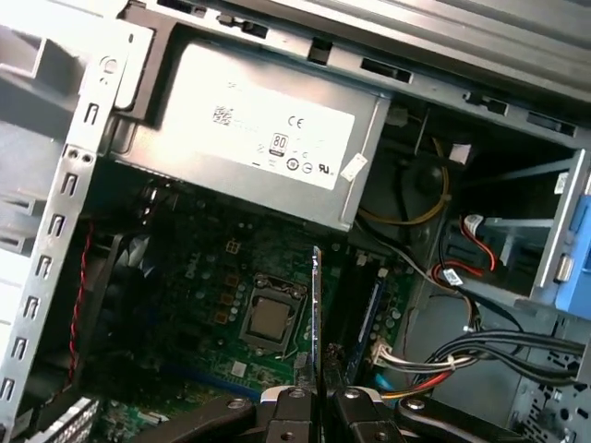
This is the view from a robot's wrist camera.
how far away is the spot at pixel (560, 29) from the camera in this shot 353 millimetres
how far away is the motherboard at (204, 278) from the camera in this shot 335 millimetres
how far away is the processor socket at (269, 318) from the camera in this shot 338 millimetres
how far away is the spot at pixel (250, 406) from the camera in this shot 109 millimetres
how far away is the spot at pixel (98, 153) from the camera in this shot 188 millimetres
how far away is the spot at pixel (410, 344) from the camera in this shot 358 millimetres
